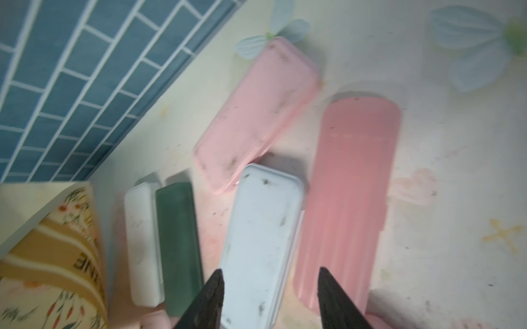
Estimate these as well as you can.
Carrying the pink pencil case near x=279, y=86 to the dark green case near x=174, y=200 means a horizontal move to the left in the frame.
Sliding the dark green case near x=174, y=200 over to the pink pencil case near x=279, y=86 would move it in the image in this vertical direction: up.
